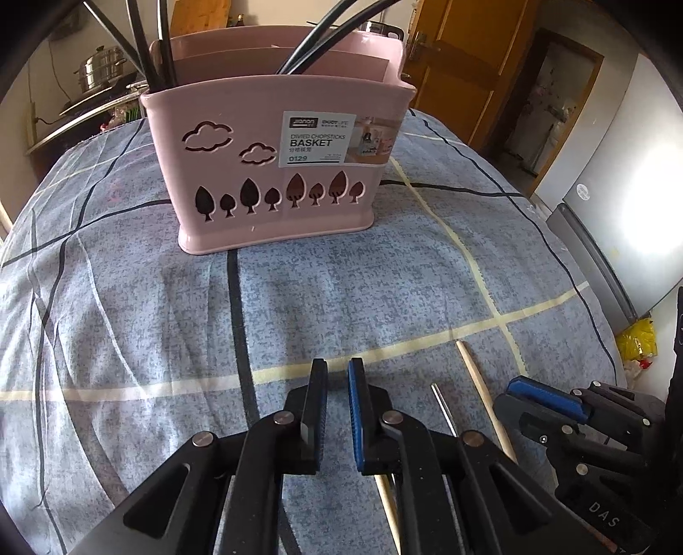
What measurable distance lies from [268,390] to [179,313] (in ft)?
0.222

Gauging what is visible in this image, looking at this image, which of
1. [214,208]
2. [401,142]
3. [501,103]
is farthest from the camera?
[501,103]

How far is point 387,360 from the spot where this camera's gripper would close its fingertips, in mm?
28

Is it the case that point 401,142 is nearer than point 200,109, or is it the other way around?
point 200,109

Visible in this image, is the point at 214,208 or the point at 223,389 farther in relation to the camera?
the point at 214,208

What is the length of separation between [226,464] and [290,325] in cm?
8.3

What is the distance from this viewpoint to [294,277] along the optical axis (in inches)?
6.13

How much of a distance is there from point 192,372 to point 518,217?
0.354m

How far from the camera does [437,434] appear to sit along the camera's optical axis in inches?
2.87

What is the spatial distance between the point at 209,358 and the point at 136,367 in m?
0.046

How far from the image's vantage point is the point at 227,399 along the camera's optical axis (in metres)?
0.112

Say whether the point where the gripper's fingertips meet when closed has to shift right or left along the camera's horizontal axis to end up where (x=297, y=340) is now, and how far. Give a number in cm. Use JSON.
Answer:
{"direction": "left", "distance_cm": 2.1}

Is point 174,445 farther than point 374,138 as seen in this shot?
No

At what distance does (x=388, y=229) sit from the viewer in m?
0.193

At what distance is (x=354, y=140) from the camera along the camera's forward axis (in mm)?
129

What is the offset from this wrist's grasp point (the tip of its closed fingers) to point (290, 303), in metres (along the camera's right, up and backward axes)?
(-0.027, 0.032, -0.015)

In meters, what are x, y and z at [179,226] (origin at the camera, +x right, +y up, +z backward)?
(-0.119, 0.054, -0.164)

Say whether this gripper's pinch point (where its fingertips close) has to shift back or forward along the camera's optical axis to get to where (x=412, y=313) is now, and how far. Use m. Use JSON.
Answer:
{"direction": "forward", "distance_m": 0.026}

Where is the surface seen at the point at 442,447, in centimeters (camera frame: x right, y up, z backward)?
(3.3, -4.6, -6.8)

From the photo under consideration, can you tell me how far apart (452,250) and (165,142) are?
0.207 meters

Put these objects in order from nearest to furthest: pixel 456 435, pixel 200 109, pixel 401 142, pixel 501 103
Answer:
pixel 200 109
pixel 456 435
pixel 401 142
pixel 501 103

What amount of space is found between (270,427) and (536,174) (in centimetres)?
433.0

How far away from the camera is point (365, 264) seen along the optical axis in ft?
0.561

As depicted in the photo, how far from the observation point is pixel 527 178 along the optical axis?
2.507m

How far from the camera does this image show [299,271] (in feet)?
0.520

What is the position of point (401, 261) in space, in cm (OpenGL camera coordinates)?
(4.4, 2.6, -17.9)

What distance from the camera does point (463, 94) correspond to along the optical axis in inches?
41.08
